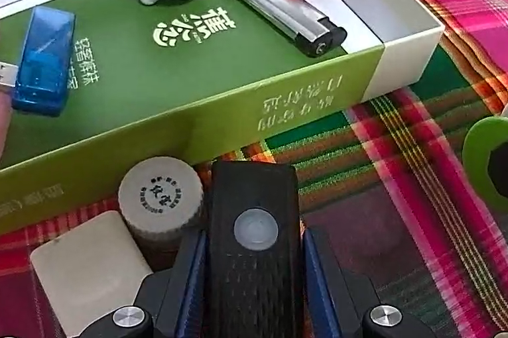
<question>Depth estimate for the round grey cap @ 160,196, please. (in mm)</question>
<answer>approx. 121 millimeters</answer>
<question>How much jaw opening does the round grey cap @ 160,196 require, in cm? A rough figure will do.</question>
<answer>approx. 3 centimeters</answer>
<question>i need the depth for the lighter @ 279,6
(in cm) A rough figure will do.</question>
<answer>approx. 19 centimeters</answer>
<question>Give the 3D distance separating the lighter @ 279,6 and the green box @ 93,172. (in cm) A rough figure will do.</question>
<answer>approx. 12 centimeters</answer>
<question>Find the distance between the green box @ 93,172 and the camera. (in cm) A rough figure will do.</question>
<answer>approx. 12 centimeters</answer>
